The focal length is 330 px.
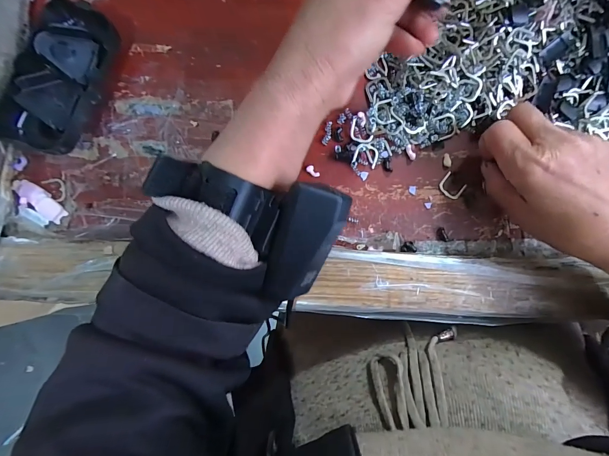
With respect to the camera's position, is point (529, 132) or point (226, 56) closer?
point (529, 132)

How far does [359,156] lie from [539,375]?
0.20m

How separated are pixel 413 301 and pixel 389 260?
3.4cm

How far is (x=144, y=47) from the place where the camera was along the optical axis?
26.5cm

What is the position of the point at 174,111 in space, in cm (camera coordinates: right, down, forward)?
(-10.1, -9.2, 26.2)

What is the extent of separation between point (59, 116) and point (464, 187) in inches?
12.25

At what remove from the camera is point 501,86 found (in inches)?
9.41

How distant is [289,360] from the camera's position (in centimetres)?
31.7

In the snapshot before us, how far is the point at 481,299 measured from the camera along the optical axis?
22.9cm

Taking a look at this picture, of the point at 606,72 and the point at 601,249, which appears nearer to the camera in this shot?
the point at 601,249

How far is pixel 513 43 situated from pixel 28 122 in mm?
372

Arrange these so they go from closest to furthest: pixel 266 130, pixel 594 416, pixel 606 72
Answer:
pixel 266 130, pixel 594 416, pixel 606 72

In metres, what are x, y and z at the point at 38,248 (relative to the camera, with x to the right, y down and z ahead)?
(-0.195, 0.015, 0.254)

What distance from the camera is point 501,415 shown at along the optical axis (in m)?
0.19

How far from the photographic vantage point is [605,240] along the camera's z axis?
0.17 metres

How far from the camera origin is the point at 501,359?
21.7cm

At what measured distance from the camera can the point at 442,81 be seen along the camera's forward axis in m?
0.23

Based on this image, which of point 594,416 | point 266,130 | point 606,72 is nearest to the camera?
point 266,130

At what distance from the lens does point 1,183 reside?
9.95 inches

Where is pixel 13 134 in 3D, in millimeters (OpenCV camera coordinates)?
(-210, -69, 251)

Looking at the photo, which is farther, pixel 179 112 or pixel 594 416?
pixel 179 112

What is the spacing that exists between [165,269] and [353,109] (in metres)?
0.18

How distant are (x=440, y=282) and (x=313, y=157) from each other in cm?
13.4
